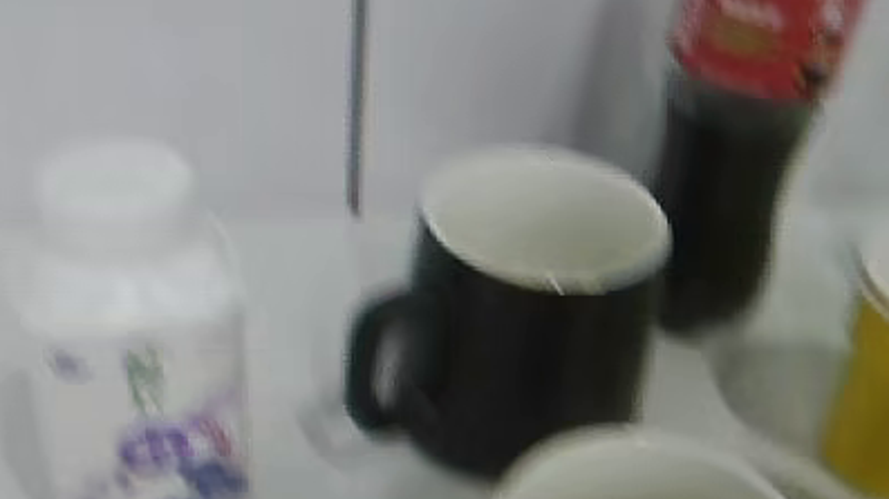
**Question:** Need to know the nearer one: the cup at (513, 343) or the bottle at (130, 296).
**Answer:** The bottle is nearer.

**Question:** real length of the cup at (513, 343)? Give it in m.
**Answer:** Looks like 0.11 metres.

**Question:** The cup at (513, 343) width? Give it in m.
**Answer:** Around 0.08 metres across.

